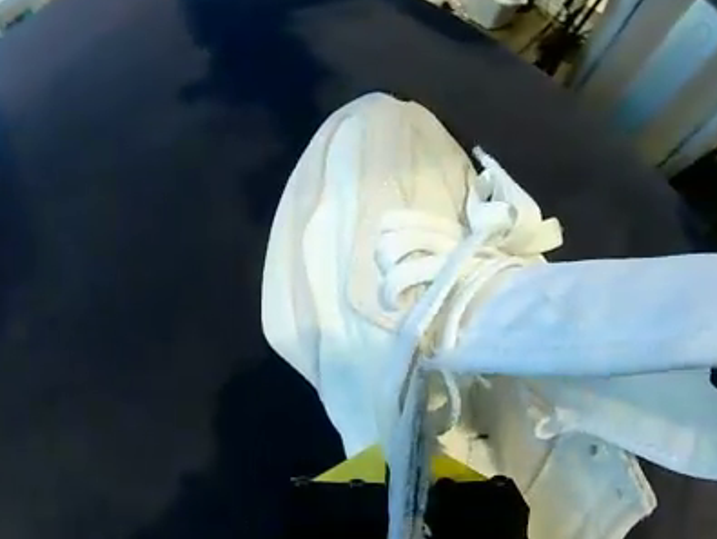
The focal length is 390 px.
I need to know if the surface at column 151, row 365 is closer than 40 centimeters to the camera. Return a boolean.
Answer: True
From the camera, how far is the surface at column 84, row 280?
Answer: Approximately 20.6 centimeters.
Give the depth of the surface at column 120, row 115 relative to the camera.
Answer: Depth: 27.0 centimeters.
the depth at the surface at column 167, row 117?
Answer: Roughly 27.1 centimeters from the viewpoint.
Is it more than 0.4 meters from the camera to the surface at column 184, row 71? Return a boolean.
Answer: False
